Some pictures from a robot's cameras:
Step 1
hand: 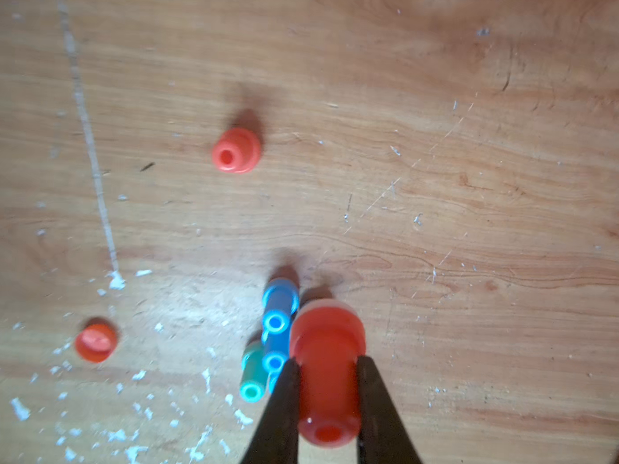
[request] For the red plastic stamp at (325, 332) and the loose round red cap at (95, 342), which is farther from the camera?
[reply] the loose round red cap
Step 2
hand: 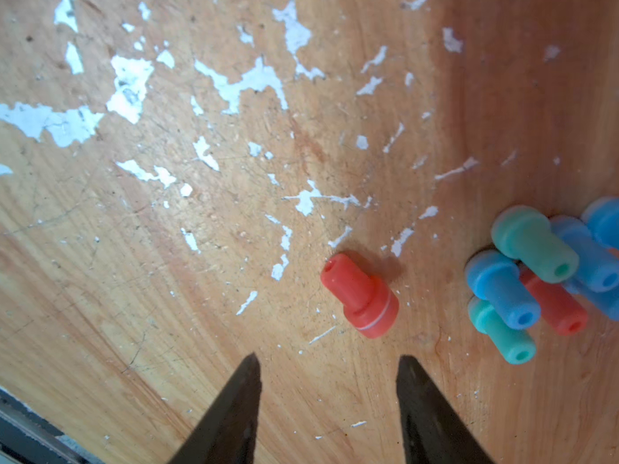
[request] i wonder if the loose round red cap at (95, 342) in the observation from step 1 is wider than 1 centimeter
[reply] yes
